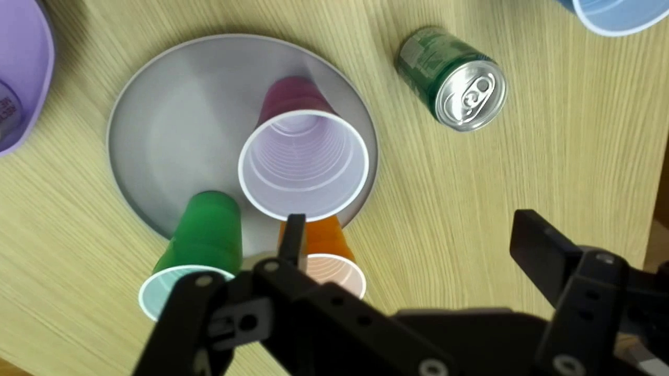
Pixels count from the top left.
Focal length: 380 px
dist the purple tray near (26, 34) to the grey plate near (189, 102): 12.9 centimetres
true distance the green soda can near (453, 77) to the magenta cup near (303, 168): 14.1 centimetres
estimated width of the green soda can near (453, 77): 5.3 centimetres
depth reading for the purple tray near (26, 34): 30.8 centimetres
